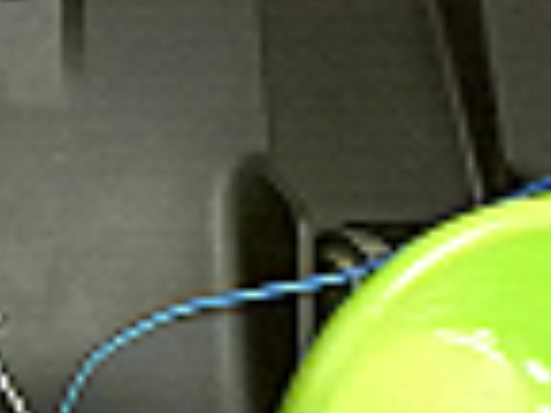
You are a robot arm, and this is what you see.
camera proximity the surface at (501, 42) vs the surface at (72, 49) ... surface at (72, 49)
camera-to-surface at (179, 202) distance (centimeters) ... 43.4
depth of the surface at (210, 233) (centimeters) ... 43.6
